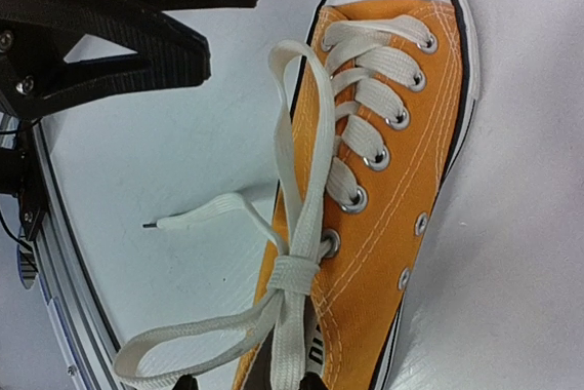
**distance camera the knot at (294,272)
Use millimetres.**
I'd say 99 millimetres.

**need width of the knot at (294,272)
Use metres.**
Around 0.012 metres across.

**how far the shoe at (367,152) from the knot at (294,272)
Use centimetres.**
It comes to 4.7 centimetres.

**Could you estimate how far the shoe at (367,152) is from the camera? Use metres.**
Roughly 0.111 metres from the viewpoint.

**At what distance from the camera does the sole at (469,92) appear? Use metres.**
The depth is 0.118 metres.

